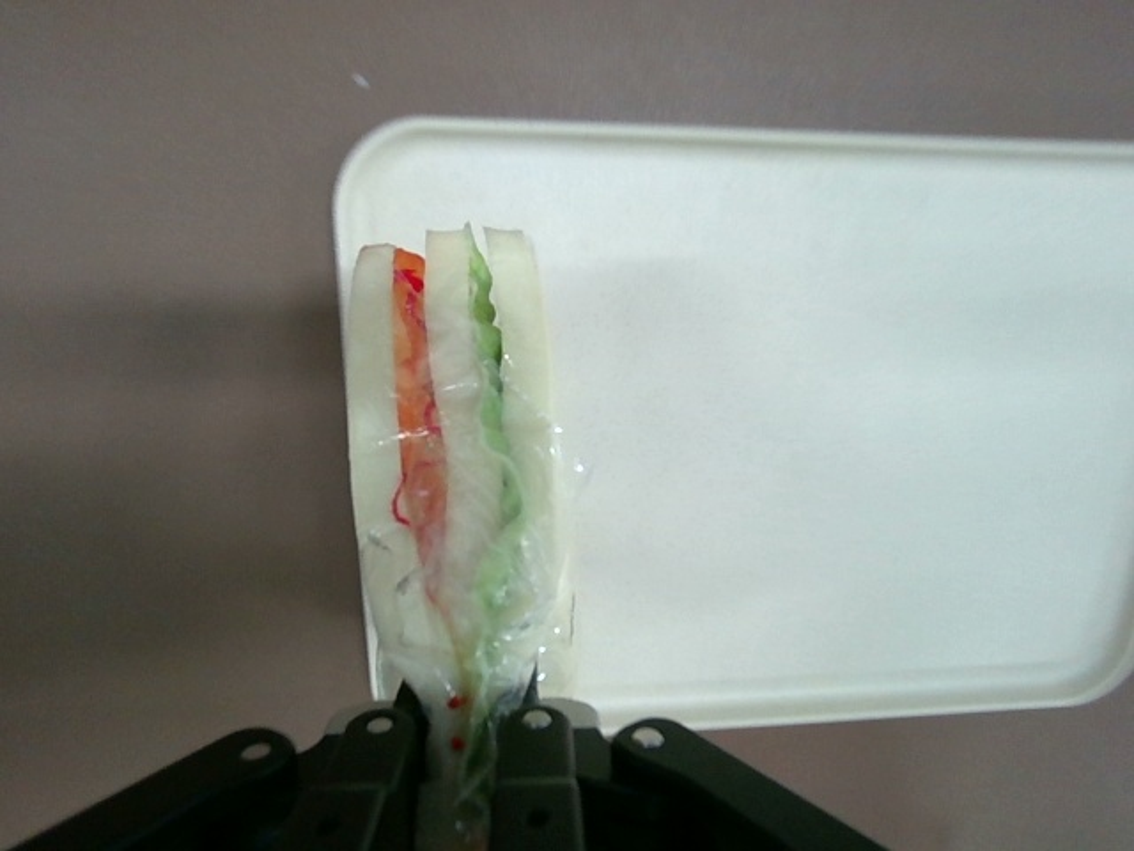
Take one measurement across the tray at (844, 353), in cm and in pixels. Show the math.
Real size ≈ 28.2 cm
Edges: (734, 132), (734, 726)
Apparent size = 726 - 132 = 594 px
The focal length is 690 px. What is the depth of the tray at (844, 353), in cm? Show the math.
Distance from the camera = focal length * real size / apparent size = 690 * 28.2 / 594 = 32.8 cm
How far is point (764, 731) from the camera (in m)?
0.36
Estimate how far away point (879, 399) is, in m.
0.31
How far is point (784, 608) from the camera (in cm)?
33.7
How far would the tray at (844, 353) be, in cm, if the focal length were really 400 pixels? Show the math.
Distance from the camera = focal length * real size / apparent size = 400 * 28.2 / 594 = 19.0 cm
